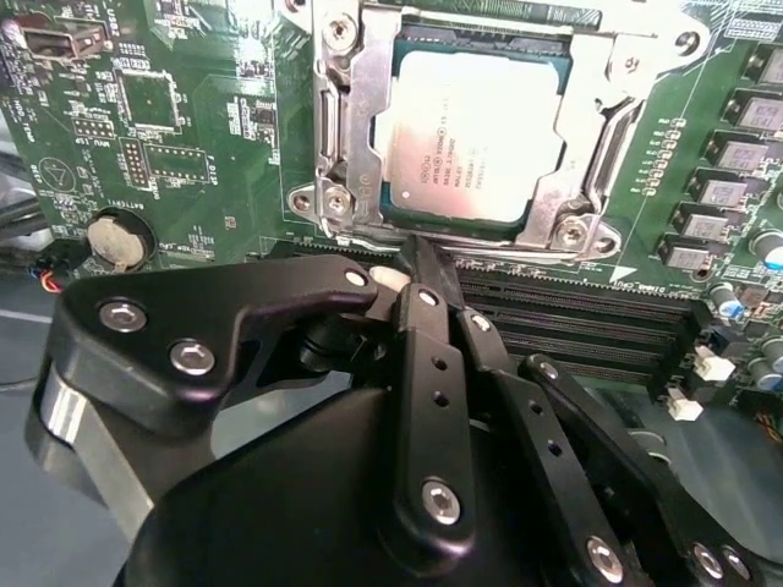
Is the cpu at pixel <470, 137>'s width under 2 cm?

no

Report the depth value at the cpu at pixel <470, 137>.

~12.7 cm

